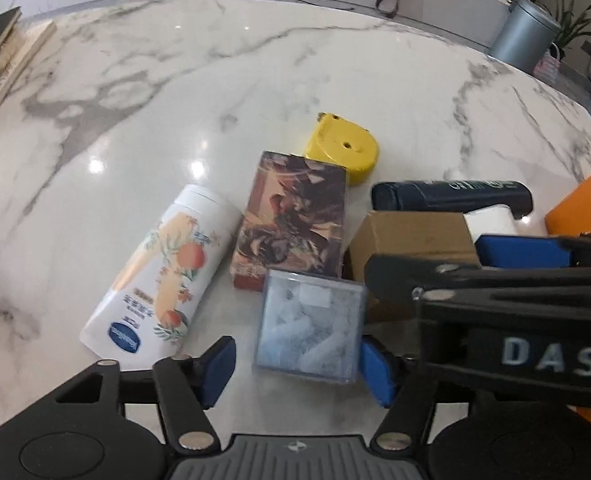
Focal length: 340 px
Along the camera's viewing axis, the point at 109,210 is 0.199 metres out.
Along the camera's viewing axis, the point at 280,159 is 0.204 metres out.
Along the camera's viewing axis, the point at 121,164 is 0.217 metres out.
Along the camera's viewing axis, the point at 130,60 is 0.277 metres out.
Along the camera's viewing axis, the point at 541,57 is 1.120 metres out.
Along the camera's viewing axis, the point at 314,257 is 0.176 metres out.
The photo places the point at 413,160 at a depth of 0.255 metres.
